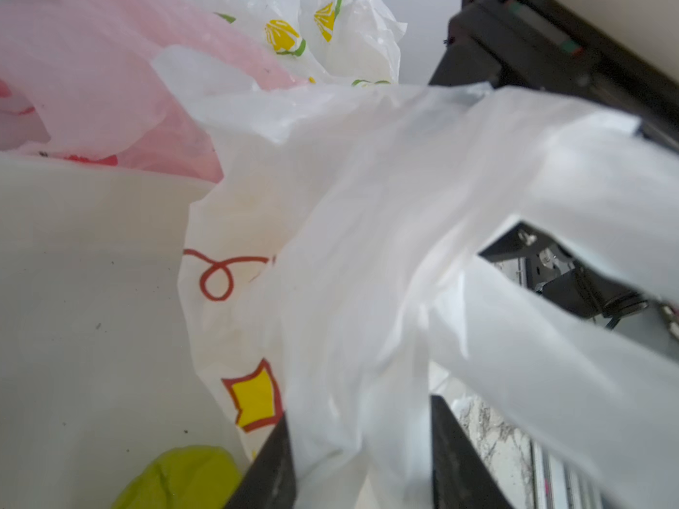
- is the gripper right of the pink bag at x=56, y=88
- Yes.
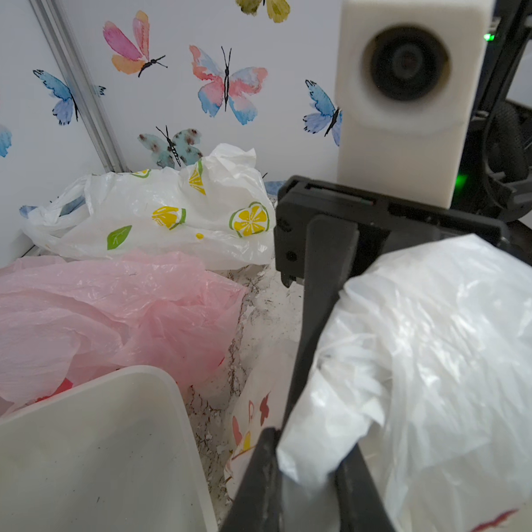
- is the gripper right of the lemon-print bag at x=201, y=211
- Yes.
